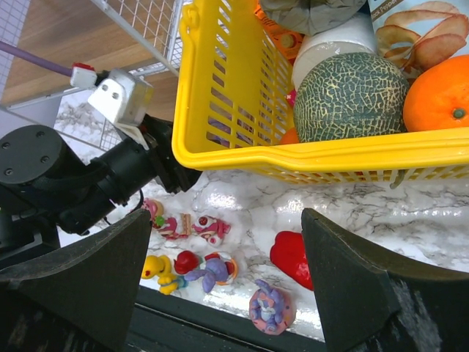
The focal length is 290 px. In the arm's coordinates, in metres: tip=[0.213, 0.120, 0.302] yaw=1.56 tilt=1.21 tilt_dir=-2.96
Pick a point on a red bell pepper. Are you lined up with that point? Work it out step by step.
Red bell pepper: pixel (287, 251)
Going straight down, the gripper lands at: (326, 246)
Error right in the picture ≈ -0.039 m
Error up in the picture ≈ -0.008 m
Picture right, in the arm's axes = (cos(yaw), sin(yaw)) = (cos(1.56), sin(1.56)) = (0.011, 1.000)
Picture up, in the arm's axes = (-sin(yaw), cos(yaw)) = (-1.000, 0.011)
Move = error right × picture right + error up × picture up = -0.039 × (0.011, 1.000) + (-0.008) × (-1.000, 0.011) = (0.008, -0.039) m
Goal = tip + move = (0.213, 0.120) + (0.008, -0.039) = (0.221, 0.081) m
Length of the move = √(0.008² + (-0.039)²) = 0.040 m
Lined up (within 0.02 m)? 0.040 ≥ 0.02, so no
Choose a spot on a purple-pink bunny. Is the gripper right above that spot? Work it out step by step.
Purple-pink bunny: pixel (215, 271)
Going straight down, the gripper lands at: (326, 246)
Error right in the picture ≈ -0.134 m
Error up in the picture ≈ -0.032 m
Picture right, in the arm's axes = (cos(yaw), sin(yaw)) = (cos(1.56), sin(1.56)) = (0.011, 1.000)
Picture up, in the arm's axes = (-sin(yaw), cos(yaw)) = (-1.000, 0.011)
Move = error right × picture right + error up × picture up = -0.134 × (0.011, 1.000) + (-0.032) × (-1.000, 0.011) = (0.031, -0.134) m
Goal = tip + move = (0.213, 0.120) + (0.031, -0.134) = (0.244, -0.014) m
Length of the move = √(0.031² + (-0.134)²) = 0.138 m
Lined up (within 0.02 m)? 0.138 ≥ 0.02, so no
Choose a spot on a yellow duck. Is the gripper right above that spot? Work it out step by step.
Yellow duck: pixel (157, 265)
Going straight down, the gripper lands at: (326, 246)
Error right in the picture ≈ -0.267 m
Error up in the picture ≈ -0.024 m
Picture right, in the arm's axes = (cos(yaw), sin(yaw)) = (cos(1.56), sin(1.56)) = (0.011, 1.000)
Picture up, in the arm's axes = (-sin(yaw), cos(yaw)) = (-1.000, 0.011)
Move = error right × picture right + error up × picture up = -0.267 × (0.011, 1.000) + (-0.024) × (-1.000, 0.011) = (0.021, -0.267) m
Goal = tip + move = (0.213, 0.120) + (0.021, -0.267) = (0.234, -0.147) m
Length of the move = √(0.021² + (-0.267)²) = 0.268 m
Lined up (within 0.02 m)? 0.268 ≥ 0.02, so no
